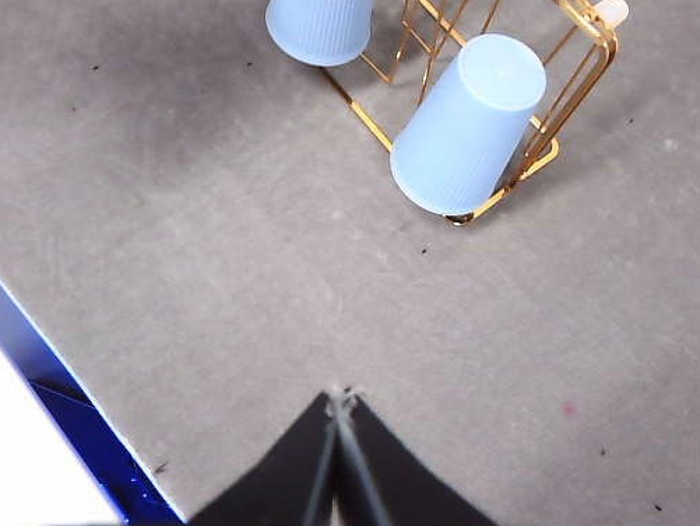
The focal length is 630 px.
How far is the point at (574, 469) from where the picture was taken, in cm?
=> ~44.9 centimetres
the depth at the point at (655, 60), in cm?
=> ~60.1 centimetres
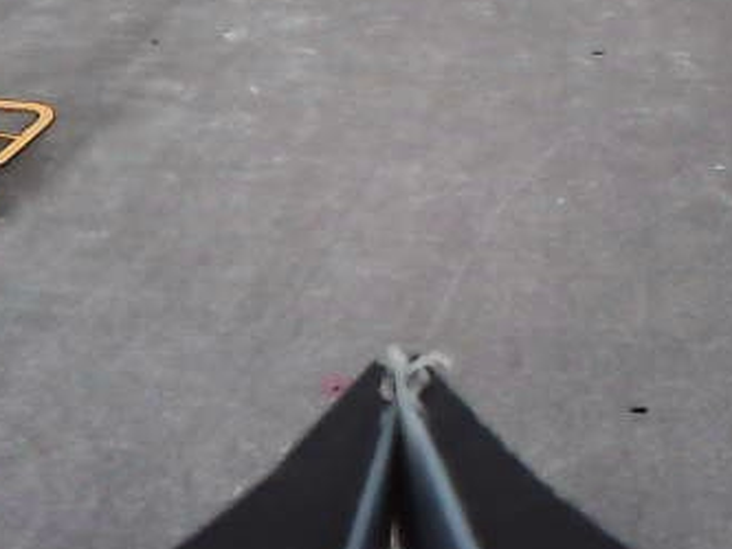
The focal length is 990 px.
How far is the point at (577, 99) from where the picture was taken, in cm?
=> ~44.0 centimetres
the depth at the point at (286, 249), in cm?
=> ~35.8 centimetres
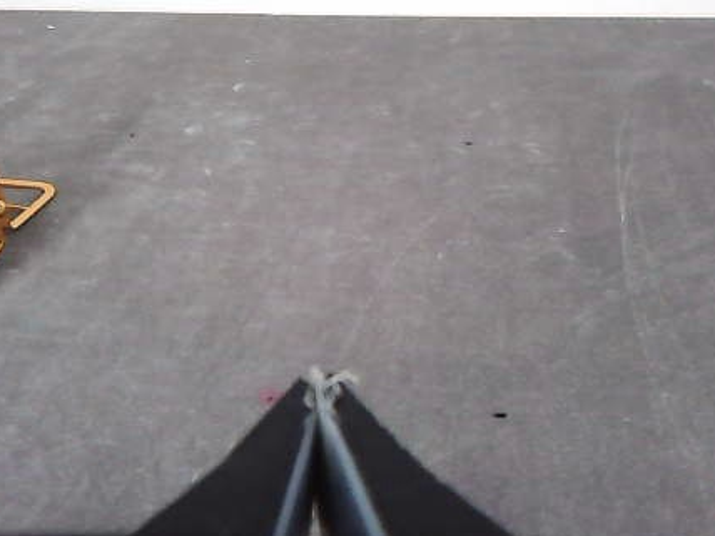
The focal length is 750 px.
How far is the point at (54, 296) from where the picture was taken, in cm?
=> ~35.0 centimetres
the depth at the point at (212, 301), in cm?
=> ~34.8 centimetres
